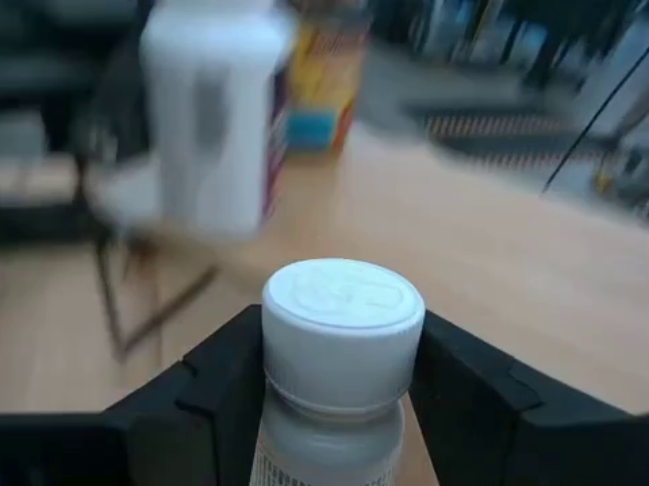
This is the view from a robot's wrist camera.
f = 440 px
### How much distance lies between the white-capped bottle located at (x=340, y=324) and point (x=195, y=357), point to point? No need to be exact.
Just about 1 inch.

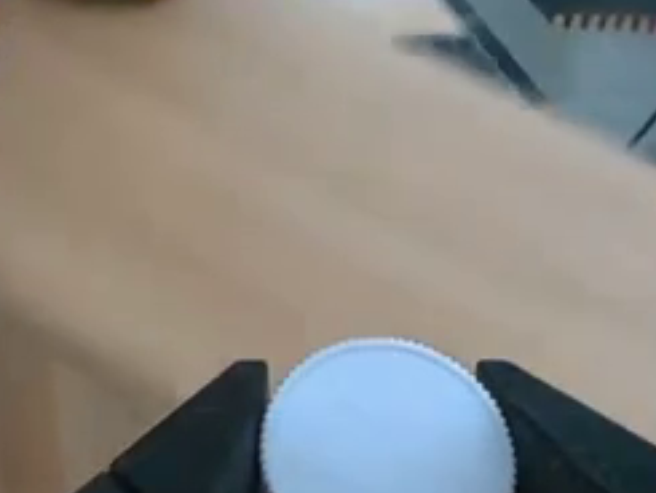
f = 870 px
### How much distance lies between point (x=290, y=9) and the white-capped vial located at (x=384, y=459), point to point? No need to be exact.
Just about 11 inches.

